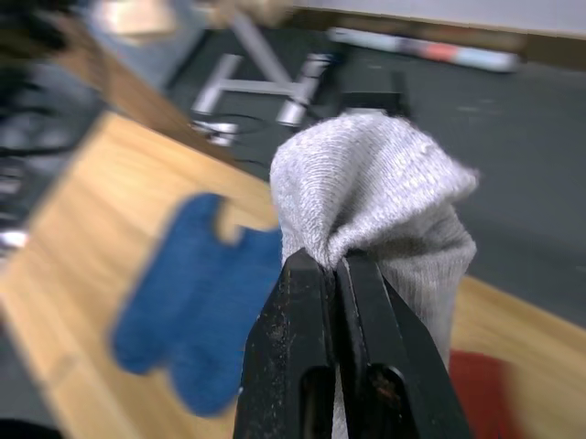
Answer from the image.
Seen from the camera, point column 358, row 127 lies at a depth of 10.0 centimetres.
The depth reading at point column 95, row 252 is 40.0 centimetres.
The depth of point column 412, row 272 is 9.9 centimetres.
